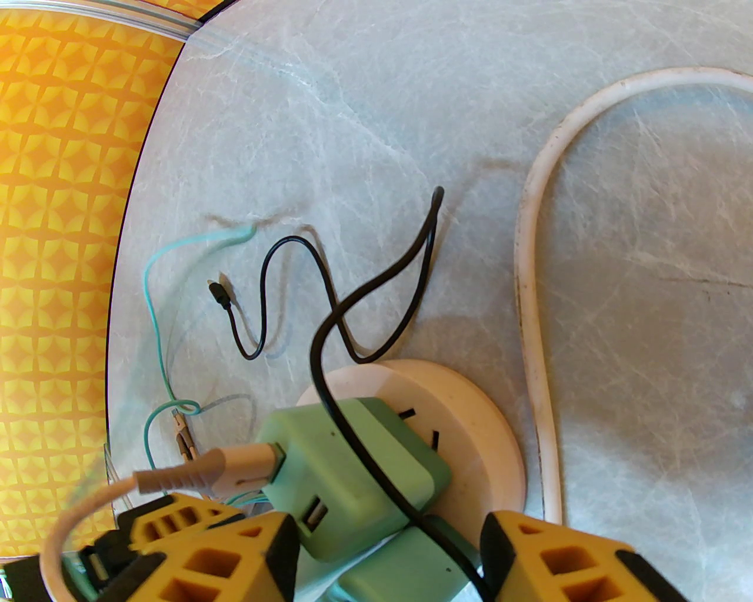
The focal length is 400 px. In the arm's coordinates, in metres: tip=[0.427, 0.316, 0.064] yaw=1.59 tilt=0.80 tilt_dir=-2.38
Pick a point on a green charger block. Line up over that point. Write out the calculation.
Green charger block: pixel (343, 515)
Spot straight below the gripper: (396, 515)
Gap right in the image ~ -0.009 m
Gap up in the image ~ 0.001 m
Image right, in the arm's axes = (cos(yaw), sin(yaw)) = (cos(1.59), sin(1.59)) = (-0.019, 1.000)
Image up, in the arm's axes = (-sin(yaw), cos(yaw)) = (-1.000, -0.019)
Move = gap right * image right + gap up * image up = -0.009 * (-0.019, 1.000) + 0.001 * (-1.000, -0.019) = (-0.001, -0.009) m
New position = tip + move = (0.427, 0.316) + (-0.001, -0.009) = (0.426, 0.307) m
Distance to move = sqrt((-0.001)**2 + (-0.009)**2) = 0.009 m
Lined up already (within 0.02 m)? 0.009 < 0.02, so yes
